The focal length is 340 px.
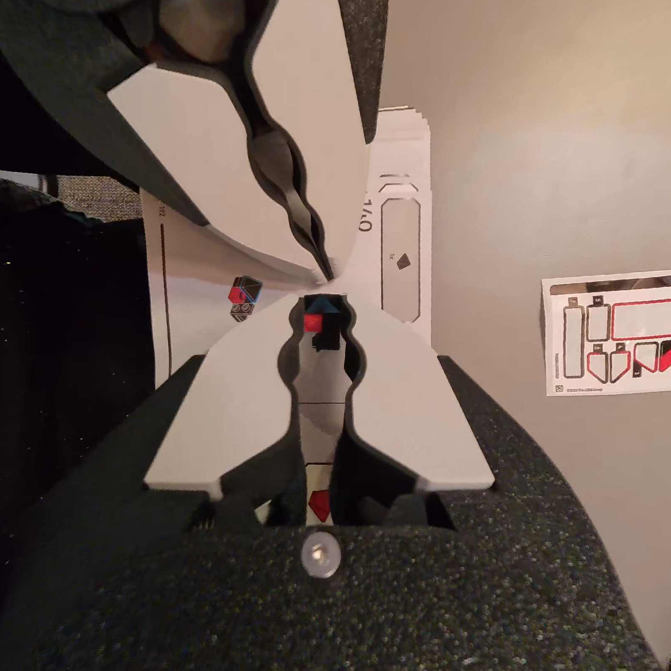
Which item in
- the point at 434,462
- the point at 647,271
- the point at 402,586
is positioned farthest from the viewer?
the point at 647,271

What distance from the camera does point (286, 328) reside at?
0.104 meters

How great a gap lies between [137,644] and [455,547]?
44 millimetres

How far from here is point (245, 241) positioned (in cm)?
11.5

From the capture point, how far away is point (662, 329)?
15.2 centimetres

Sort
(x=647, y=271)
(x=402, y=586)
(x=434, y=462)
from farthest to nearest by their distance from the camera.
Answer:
(x=647, y=271)
(x=434, y=462)
(x=402, y=586)

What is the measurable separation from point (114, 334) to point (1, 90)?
0.534 ft

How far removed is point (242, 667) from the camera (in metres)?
0.041

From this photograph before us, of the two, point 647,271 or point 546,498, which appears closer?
point 546,498

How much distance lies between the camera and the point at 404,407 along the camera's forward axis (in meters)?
0.080

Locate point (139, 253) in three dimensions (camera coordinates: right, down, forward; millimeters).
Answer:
(-146, -61, 246)

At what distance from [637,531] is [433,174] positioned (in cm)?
18.6

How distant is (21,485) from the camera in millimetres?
184

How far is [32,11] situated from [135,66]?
0.020 metres

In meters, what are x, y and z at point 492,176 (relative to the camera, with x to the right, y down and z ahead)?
(0.069, -0.071, 0.148)

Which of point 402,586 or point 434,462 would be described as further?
point 434,462

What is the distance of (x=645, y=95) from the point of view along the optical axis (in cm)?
14.2

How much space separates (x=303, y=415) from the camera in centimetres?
15.9

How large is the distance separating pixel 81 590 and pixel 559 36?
0.754 feet

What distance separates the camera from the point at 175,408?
0.078m

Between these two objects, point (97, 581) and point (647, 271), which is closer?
point (97, 581)

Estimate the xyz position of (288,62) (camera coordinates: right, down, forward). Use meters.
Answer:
(-0.012, -0.072, 0.085)

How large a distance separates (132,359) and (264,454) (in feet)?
0.637
